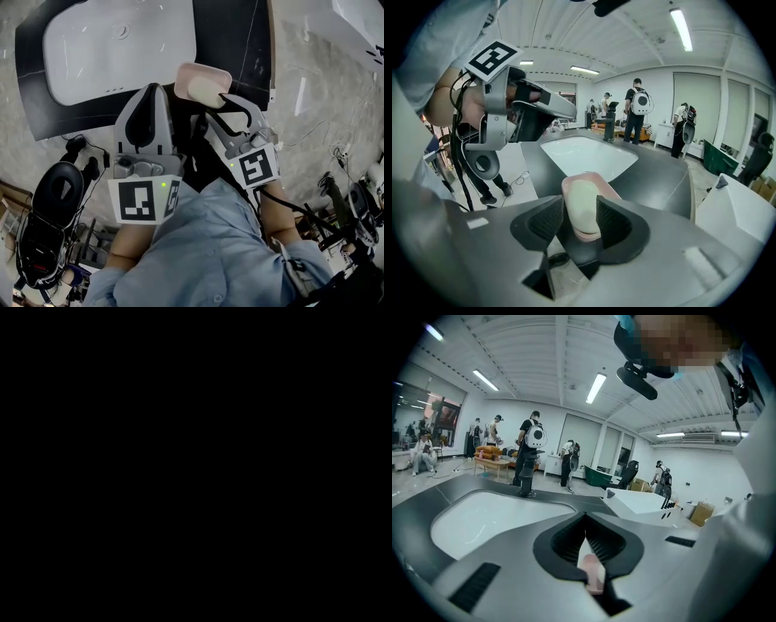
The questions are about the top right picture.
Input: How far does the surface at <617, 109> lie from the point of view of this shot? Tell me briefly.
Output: The surface at <617, 109> is at a depth of 370.0 cm.
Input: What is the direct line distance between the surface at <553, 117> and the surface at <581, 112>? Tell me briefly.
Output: The 3D distance between the surface at <553, 117> and the surface at <581, 112> comes to 520.9 cm.
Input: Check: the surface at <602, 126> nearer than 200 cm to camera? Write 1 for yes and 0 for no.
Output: 0
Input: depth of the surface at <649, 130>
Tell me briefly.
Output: The depth of the surface at <649, 130> is 249.8 cm.
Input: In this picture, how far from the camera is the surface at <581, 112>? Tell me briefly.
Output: From where the picture was taken, the surface at <581, 112> is about 489.3 cm away.
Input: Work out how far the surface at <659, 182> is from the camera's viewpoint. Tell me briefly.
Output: Along the camera's viewing axis, the surface at <659, 182> is 18.3 cm out.
